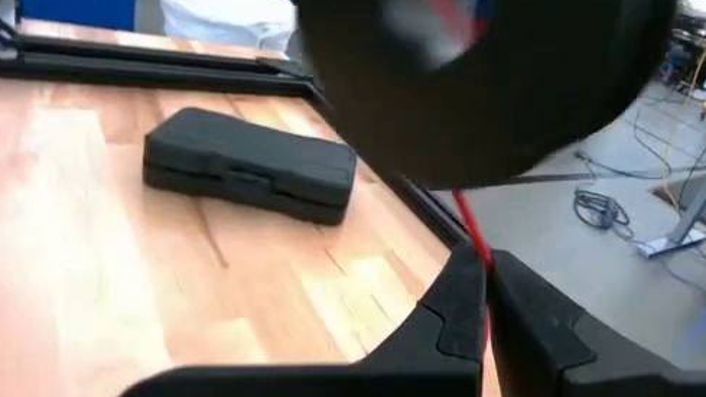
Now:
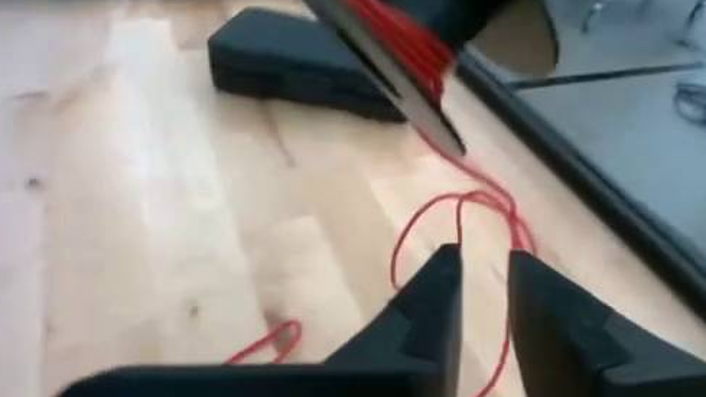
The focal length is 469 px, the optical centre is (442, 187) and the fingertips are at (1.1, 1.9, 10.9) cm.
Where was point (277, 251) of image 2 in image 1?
[207, 356]
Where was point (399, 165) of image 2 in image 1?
[334, 268]
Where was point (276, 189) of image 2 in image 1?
[206, 291]
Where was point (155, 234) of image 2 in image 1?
[68, 337]
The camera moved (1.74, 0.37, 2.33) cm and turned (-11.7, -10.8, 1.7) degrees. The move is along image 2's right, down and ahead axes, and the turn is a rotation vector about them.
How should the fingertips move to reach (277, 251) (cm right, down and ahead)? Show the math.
In image 1: (207, 356)
Lens distortion: small
With the camera's turn undone = (207, 356) rotated by (11.7, 10.8, -1.7) degrees = (321, 251)
Disparity in x = 321 − 277 = 44 px
Pixels from centre = 321 − 442 = -121 px
Depth = (focal length × move right − pixels from centre × move ahead) / disparity = (469 × 1.74 − (-121) × 2.33) / 44 = (816.06 − (-281.93)) / 44 = 1097.99 / 44 = 25.0 cm
Right of the camera = (x − centre x) × depth / focal length = (277 − 442) × 25.0 / 469 = -8.8 cm
Down from the camera = (y − centre y) × depth / focal length = (251 − 187) × 25.0 / 469 = 3.4 cm
From the fingertips = (right, down, depth) − fingertips = (-8.8, 3.4, 25.0) − (1.1, 1.9, 10.9) = (-9.9, 1.5, 14.1) cm
Is that point where the fingertips would close? no
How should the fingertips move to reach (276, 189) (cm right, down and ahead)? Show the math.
In image 1: (206, 291)
Lens distortion: small
With the camera's turn undone = (206, 291) rotated by (11.7, 10.8, -1.7) degrees = (314, 195)
Disparity in x = 314 − 276 = 38 px
Pixels from centre = 314 − 442 = -128 px
Depth = (focal length × move right − pixels from centre × move ahead) / disparity = (469 × 1.74 − (-128) × 2.33) / 38 = (816.06 − (-298.24)) / 38 = 1114.3 / 38 = 29.3 cm
Right of the camera = (x − centre x) × depth / focal length = (276 − 442) × 29.3 / 469 = -10.4 cm
Down from the camera = (y − centre y) × depth / focal length = (189 − 187) × 29.3 / 469 = 0.1 cm
From the fingertips = (right, down, depth) − fingertips = (-10.4, 0.1, 29.3) − (1.1, 1.9, 10.9) = (-11.5, -1.8, 18.4) cm
Is that point where the fingertips would close? no
